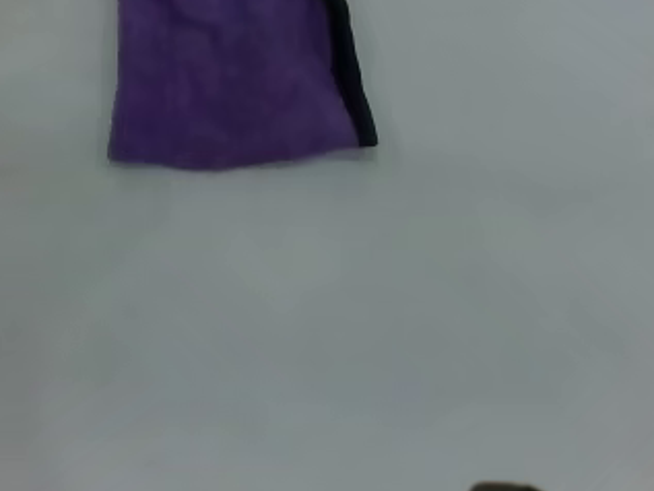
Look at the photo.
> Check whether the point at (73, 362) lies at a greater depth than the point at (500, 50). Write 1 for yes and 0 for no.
0
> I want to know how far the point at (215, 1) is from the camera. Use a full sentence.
The depth of the point at (215, 1) is 578 mm.
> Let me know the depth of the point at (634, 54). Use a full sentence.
Measured from the camera, the point at (634, 54) is 588 mm away.
